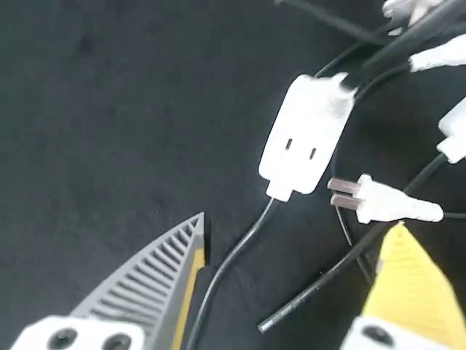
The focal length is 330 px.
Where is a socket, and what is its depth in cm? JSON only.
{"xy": [301, 138], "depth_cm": 15.5}
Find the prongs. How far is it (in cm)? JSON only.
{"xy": [346, 202], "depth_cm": 16.3}
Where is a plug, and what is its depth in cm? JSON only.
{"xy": [378, 203], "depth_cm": 16.1}
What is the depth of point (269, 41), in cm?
17.3
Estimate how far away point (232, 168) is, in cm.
17.8
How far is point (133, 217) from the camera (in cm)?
18.4
